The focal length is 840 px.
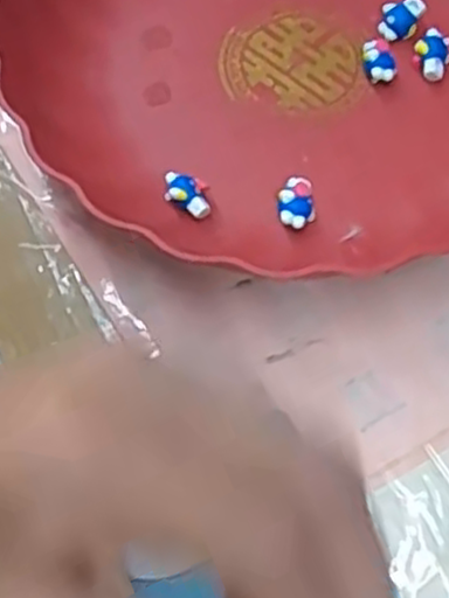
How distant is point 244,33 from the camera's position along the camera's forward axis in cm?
37.8

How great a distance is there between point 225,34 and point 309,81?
0.047 meters

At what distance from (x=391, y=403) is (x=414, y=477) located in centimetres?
2.7

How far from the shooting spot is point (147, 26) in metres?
0.381

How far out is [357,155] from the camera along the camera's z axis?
351 mm

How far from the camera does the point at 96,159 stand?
1.156 feet

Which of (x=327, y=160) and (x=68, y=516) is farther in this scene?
(x=327, y=160)

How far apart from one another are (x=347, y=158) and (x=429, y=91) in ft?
0.169

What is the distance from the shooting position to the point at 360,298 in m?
0.329

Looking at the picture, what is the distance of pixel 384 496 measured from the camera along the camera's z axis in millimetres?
302

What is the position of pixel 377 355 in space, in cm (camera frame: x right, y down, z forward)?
(5.8, 2.1, 32.0)

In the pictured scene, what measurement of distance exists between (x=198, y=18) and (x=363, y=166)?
0.366 ft

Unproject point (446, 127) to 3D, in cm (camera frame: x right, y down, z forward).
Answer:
(9.6, -7.4, 35.3)

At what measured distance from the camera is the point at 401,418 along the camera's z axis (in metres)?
0.311

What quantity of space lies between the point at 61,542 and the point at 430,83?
277 mm

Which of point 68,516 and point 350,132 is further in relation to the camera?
point 350,132

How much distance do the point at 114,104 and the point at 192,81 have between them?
0.124ft

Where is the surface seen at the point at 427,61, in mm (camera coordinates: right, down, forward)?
(89, -105, 357)

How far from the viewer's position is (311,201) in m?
0.331

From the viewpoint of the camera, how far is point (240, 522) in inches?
6.09
